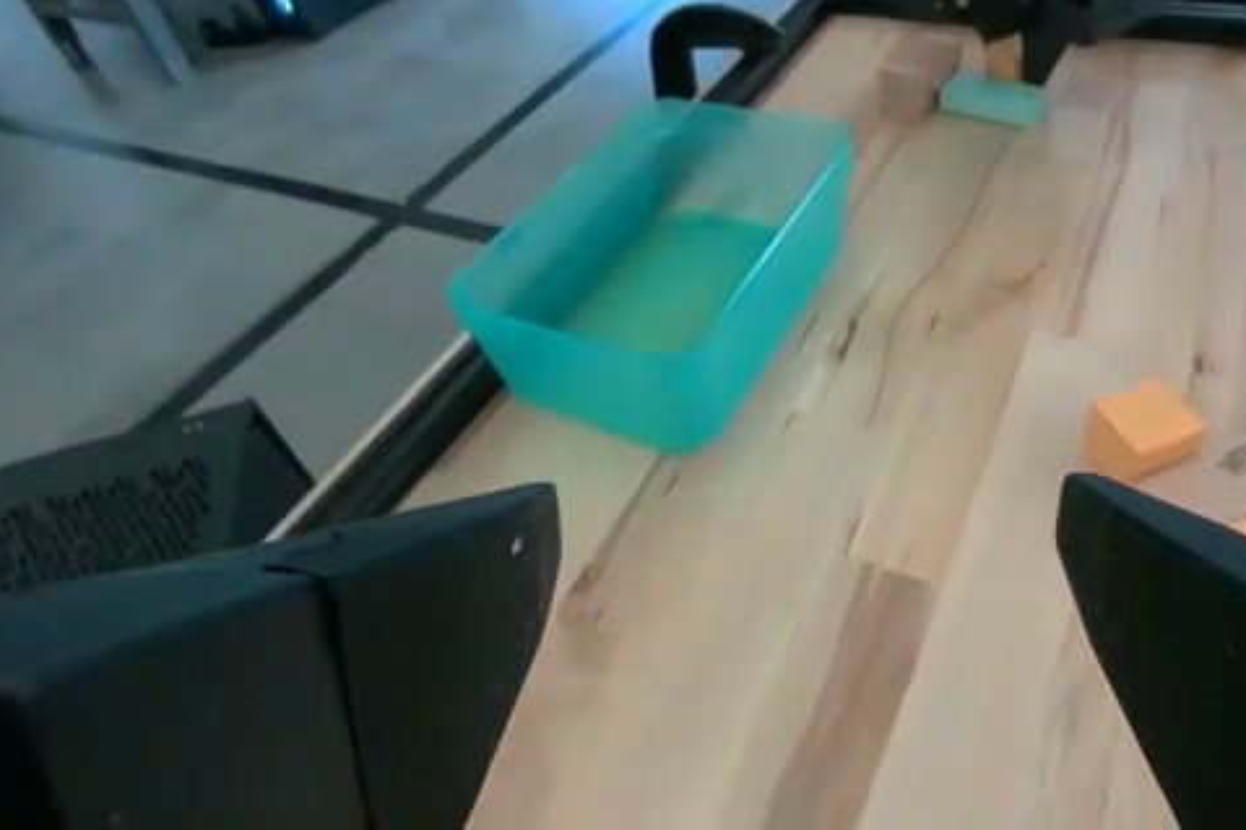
The teal bin and the teal block located at 1010,102: which one is nearer to the camera? The teal bin
